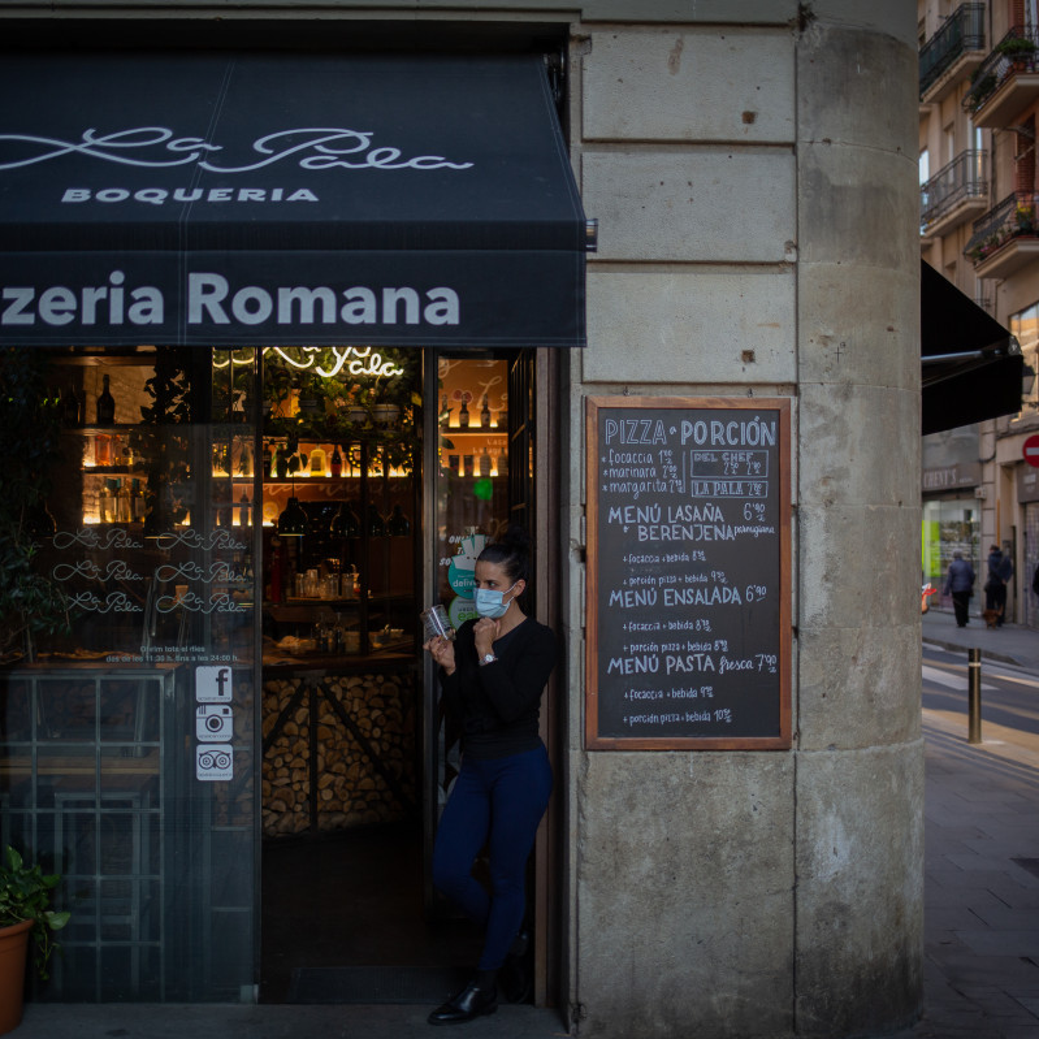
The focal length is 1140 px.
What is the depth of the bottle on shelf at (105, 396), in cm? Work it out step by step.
Edges: (106, 374), (105, 426)
Physical span ≈ 24.8 cm
Span in the image = √((106 - 105)² + (426 - 374)²) = 52 px
Depth = focal length · physical span / span in the image = 1140 · 24.8 / 52 = 543.7 cm
